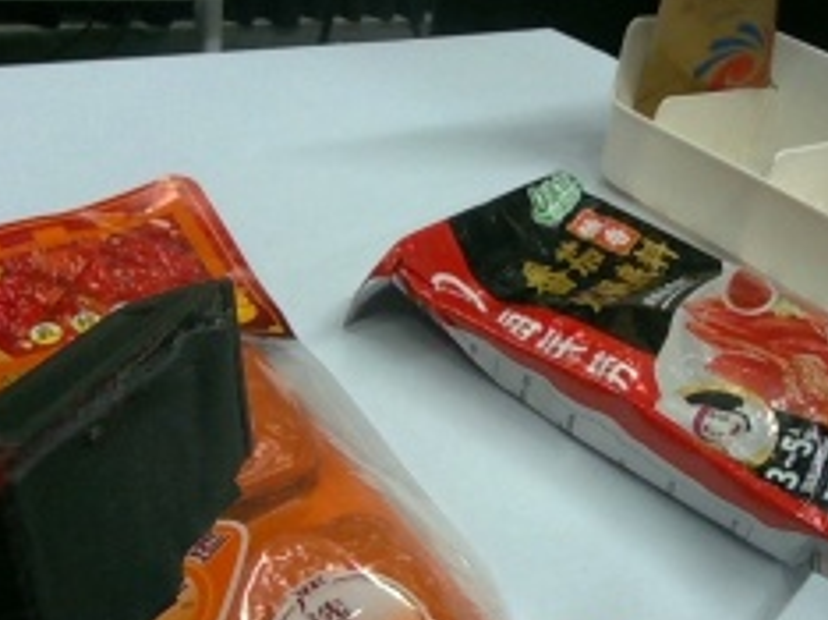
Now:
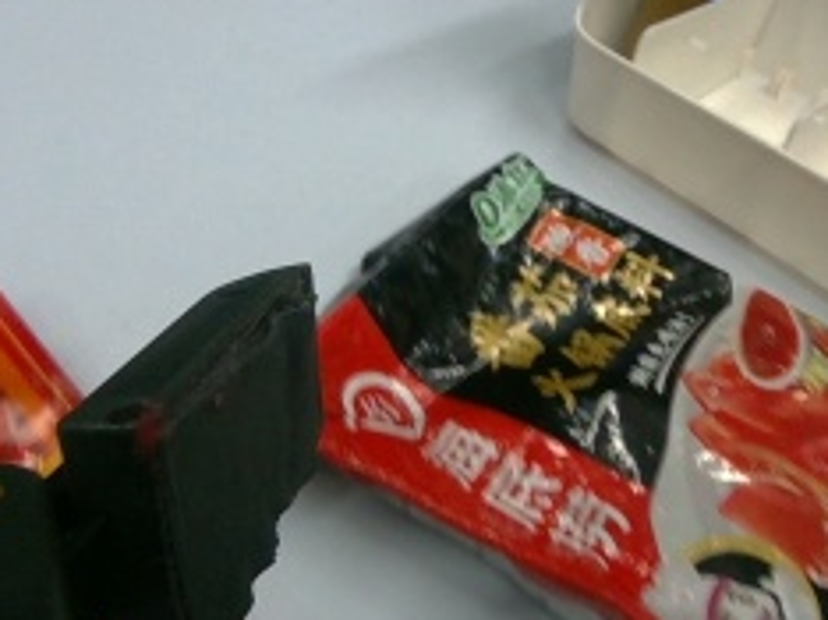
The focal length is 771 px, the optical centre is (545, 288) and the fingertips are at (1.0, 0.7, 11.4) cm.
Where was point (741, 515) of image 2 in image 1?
[721, 372]
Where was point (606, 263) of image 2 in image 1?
[627, 244]
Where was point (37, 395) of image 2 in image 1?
[215, 255]
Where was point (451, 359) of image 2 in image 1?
[507, 281]
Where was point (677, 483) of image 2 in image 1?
[675, 354]
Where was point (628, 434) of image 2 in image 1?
[640, 328]
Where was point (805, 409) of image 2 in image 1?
[772, 324]
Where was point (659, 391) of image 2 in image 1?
[664, 309]
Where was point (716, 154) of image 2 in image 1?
[716, 186]
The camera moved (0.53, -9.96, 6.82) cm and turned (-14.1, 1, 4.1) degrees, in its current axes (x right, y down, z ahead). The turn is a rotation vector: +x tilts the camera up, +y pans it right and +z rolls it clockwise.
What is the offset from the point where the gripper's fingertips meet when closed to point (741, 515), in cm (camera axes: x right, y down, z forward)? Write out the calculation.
Match in image 1: (721, 372)
Lens distortion: small
Without the rotation = (721, 372) rotated by (14.1, -1, -4.1) degrees = (707, 169)
Parallax in y = 169 - 515 = -346 px
Pixels from centre = 169 - 288 = -119 px
Depth = (focal length * move down - pixels from centre * move ahead) / parallax = (771 * (-9.96) - (-119) * 6.82) / (-346) = (-7679.16 - (-811.58)) / (-346) = -6867.58 / (-346) = 19.8 cm
Right of the camera = (x - centre x) * depth / focal length = (741 - 545) * 19.8 / 771 = 5.0 cm
Down from the camera = (y - centre y) * depth / focal length = (515 - 288) * 19.8 / 771 = 5.8 cm
Offset = (right, down, depth) - fingertips = (5.0, 5.8, 19.8) - (1.0, 0.7, 11.4) = (4.0, 5.1, 8.4) cm
Between the fingers? no
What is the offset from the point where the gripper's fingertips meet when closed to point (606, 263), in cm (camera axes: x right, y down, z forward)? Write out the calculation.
Match in image 1: (627, 244)
Lens distortion: small
Without the rotation = (627, 244) rotated by (14.1, -1, -4.1) degrees = (606, 42)
Parallax in y = 42 - 263 = -221 px
Pixels from centre = 42 - 288 = -246 px
Depth = (focal length * move down - pixels from centre * move ahead) / parallax = (771 * (-9.96) - (-246) * 6.82) / (-221) = (-7679.16 - (-1677.72)) / (-221) = -6001.44 / (-221) = 27.2 cm
Right of the camera = (x - centre x) * depth / focal length = (606 - 545) * 27.2 / 771 = 2.2 cm
Down from the camera = (y - centre y) * depth / focal length = (263 - 288) * 27.2 / 771 = -0.9 cm
Offset = (right, down, depth) - fingertips = (2.2, -0.9, 27.2) - (1.0, 0.7, 11.4) = (1.2, -1.6, 15.8) cm
Between the fingers? no
